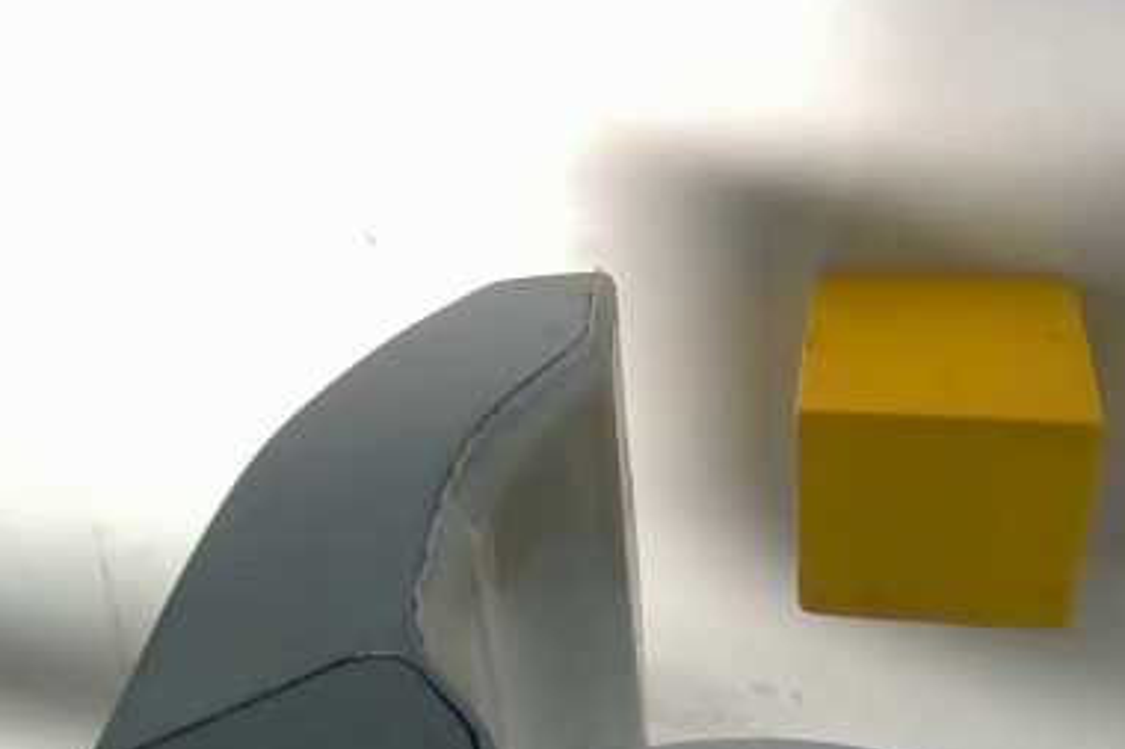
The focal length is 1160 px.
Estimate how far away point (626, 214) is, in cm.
19.3
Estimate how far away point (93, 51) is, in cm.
19.8
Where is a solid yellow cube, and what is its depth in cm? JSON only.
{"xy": [945, 392], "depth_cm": 16.1}
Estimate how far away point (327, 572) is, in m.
0.08
